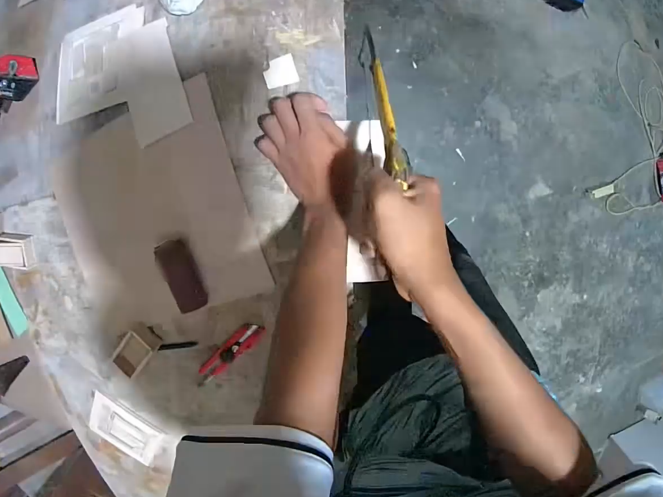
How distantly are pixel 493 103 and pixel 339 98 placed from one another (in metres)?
1.02

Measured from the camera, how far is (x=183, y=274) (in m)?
0.45

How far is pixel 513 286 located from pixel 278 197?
4.084 feet

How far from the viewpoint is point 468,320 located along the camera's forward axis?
243 millimetres

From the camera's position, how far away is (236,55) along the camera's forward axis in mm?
396

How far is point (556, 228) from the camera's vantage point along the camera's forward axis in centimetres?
127.8

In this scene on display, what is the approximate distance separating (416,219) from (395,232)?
2.1 centimetres

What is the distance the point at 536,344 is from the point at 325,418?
1.55 metres

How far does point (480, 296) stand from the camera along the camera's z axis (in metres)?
0.65

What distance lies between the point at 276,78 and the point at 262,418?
38.4cm

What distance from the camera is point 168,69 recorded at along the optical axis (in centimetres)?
39.2

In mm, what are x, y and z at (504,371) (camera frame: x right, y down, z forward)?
(130, 94, 230)

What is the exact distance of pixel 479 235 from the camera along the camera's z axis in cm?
128.7

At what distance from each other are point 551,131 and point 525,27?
0.47 meters

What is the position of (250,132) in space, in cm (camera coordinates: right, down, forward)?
(-10.6, -14.9, 42.5)

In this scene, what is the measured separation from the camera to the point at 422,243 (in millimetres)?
260

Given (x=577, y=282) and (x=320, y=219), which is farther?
(x=577, y=282)

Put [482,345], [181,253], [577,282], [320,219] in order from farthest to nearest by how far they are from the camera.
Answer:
[577,282] > [181,253] > [320,219] > [482,345]

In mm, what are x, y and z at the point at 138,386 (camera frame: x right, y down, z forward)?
(-355, 244, 525)

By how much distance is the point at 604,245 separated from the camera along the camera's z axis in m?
1.28

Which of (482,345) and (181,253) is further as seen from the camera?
(181,253)

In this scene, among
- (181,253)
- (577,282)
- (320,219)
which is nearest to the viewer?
(320,219)

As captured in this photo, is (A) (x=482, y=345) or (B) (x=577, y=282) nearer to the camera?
(A) (x=482, y=345)
